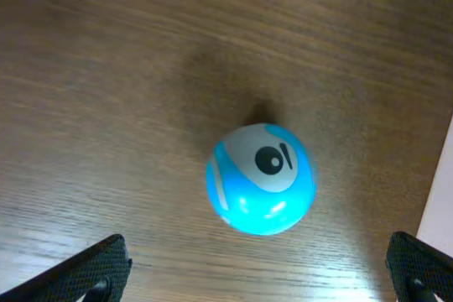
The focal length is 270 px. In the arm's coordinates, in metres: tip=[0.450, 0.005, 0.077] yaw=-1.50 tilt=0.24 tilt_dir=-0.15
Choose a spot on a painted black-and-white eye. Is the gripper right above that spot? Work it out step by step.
Painted black-and-white eye: at (262, 155)
Spot straight below the gripper: (255, 210)
Error right in the picture: about 0.004 m
Error up in the picture: about 0.025 m
Picture right, in the arm's axes = (cos(yaw), sin(yaw)) = (cos(-1.50), sin(-1.50)) = (0.071, -0.997)
Picture up, in the arm's axes = (-sin(yaw), cos(yaw)) = (0.997, 0.071)
Move = error right * picture right + error up * picture up = 0.004 * (0.071, -0.997) + 0.025 * (0.997, 0.071) = (0.025, -0.002) m
New position = tip + move = (0.450, 0.005) + (0.025, -0.002) = (0.475, 0.003) m
Length of the move = sqrt(0.025^2 + (-0.002)^2) = 0.025 m
Lined up (within 0.02 m)? 0.025 >= 0.02, so no
